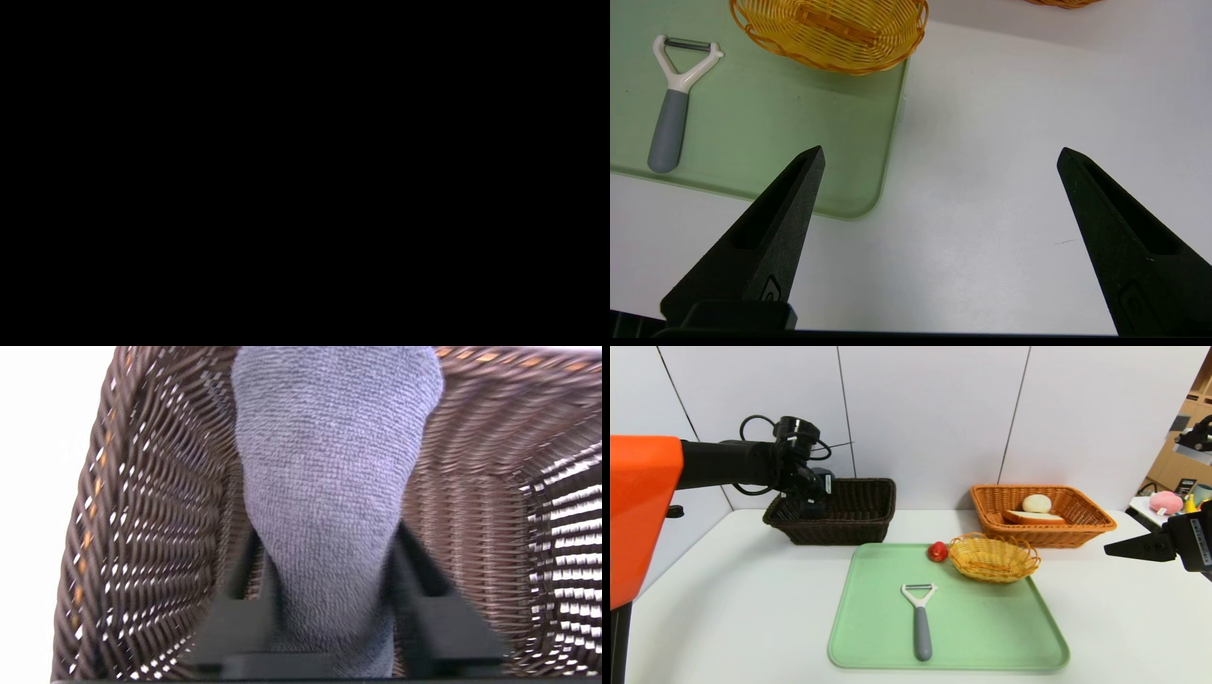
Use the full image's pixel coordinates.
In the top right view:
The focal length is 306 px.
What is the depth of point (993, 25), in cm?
32.9
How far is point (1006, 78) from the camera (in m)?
0.33
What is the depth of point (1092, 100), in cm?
32.4
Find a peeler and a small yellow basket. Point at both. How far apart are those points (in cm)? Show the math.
Peeler: pixel (672, 113), depth ≈ 30.8 cm
Small yellow basket: pixel (830, 33), depth ≈ 31.3 cm
Offset in the image plane ≈ 18.2 cm
Depth offset = 31.3 − 30.8 = 0.5 cm
Total distance = √(offset in the image plane² + depth offset²) = √(18.2² + 0.5²) = 18.2 cm
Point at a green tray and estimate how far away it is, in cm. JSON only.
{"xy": [797, 141], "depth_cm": 32.4}
